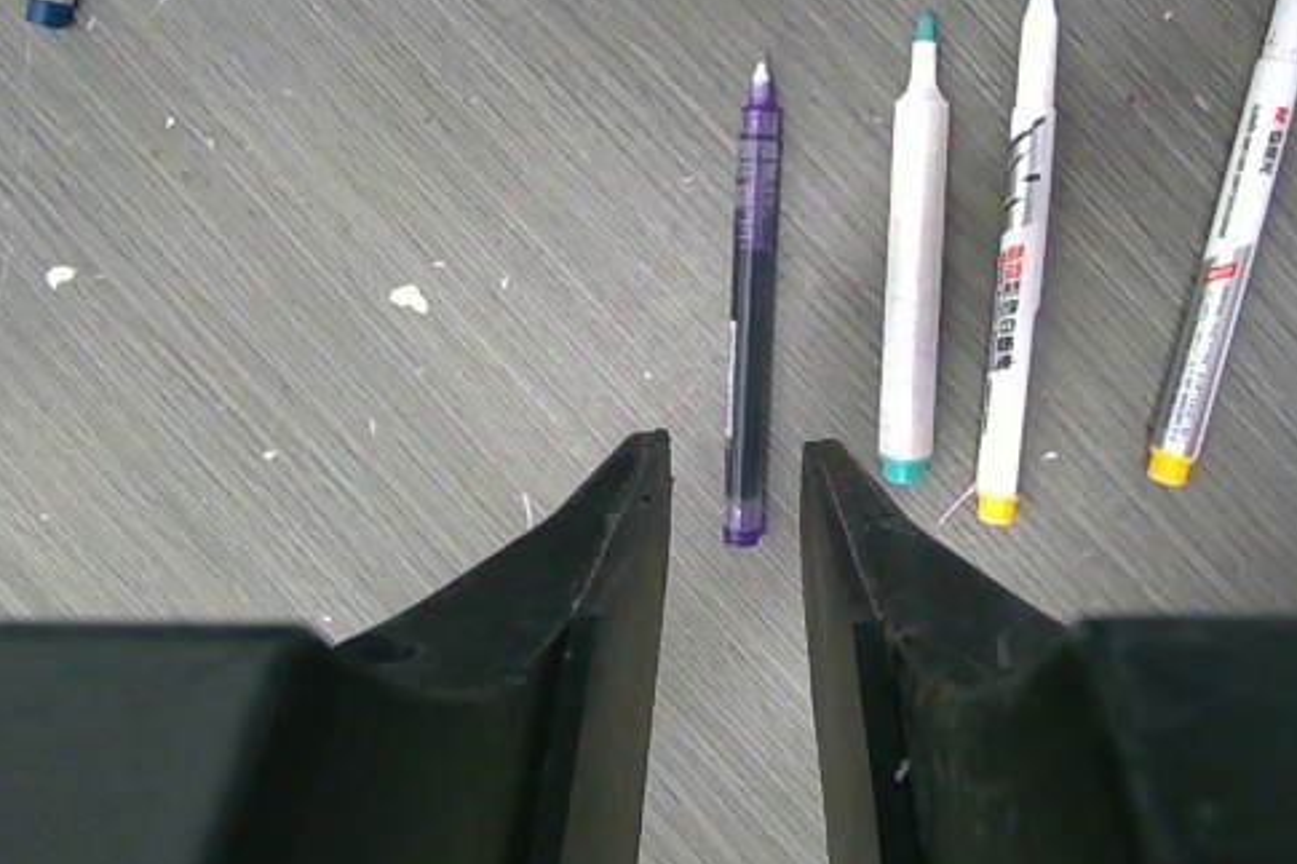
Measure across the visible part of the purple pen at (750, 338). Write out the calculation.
Real size ≈ 12.1 cm
Edge pixels: (741, 547), (763, 63)
Size in the image = √((763 − 741)² + (547 − 63)²) = 484 px
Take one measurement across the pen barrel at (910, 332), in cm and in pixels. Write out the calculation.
Real size ≈ 8.7 cm
Edge pixels: (905, 461), (921, 95)
Size in the image = √((921 − 905)² + (461 − 95)²) = 366 px
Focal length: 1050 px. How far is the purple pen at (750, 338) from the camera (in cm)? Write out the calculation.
Distance = focal length × real size ÷ size in the image = 1050 × 12.1 ÷ 484 = 26.2 cm
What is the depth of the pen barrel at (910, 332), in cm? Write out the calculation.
Distance = focal length × real size ÷ size in the image = 1050 × 8.7 ÷ 366 = 25.0 cm
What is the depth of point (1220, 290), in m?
0.240
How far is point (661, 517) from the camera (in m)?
0.137
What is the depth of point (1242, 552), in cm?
25.6
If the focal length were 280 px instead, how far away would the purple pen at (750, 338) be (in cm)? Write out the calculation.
Distance = focal length × real size ÷ size in the image = 280 × 12.1 ÷ 484 = 7.0 cm
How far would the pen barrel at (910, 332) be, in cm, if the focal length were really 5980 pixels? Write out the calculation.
Distance = focal length × real size ÷ size in the image = 5980 × 8.7 ÷ 366 = 142.1 cm
